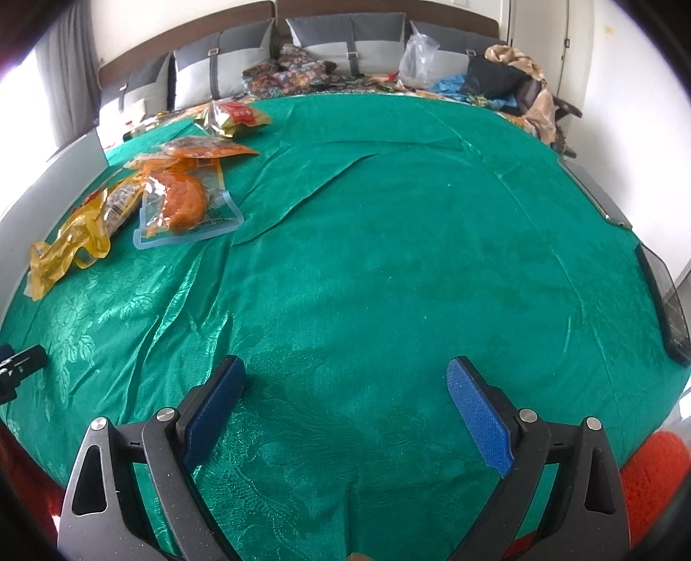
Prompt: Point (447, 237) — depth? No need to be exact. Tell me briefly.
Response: In camera coordinates, point (447, 237) has a depth of 18 cm.

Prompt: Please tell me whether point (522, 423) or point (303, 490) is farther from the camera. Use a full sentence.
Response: In terms of distance to the camera, between point (522, 423) and point (303, 490) the larger belongs to point (303, 490).

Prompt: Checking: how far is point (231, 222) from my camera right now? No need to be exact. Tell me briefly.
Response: Point (231, 222) is at a depth of 19 cm.

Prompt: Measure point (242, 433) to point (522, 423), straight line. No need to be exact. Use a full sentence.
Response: The actual distance between point (242, 433) and point (522, 423) is close to 11 cm.

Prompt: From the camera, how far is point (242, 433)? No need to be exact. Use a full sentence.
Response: Seen from the camera, point (242, 433) lies at a depth of 10 cm.

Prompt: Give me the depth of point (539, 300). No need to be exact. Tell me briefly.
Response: Point (539, 300) sits 14 cm from the camera.

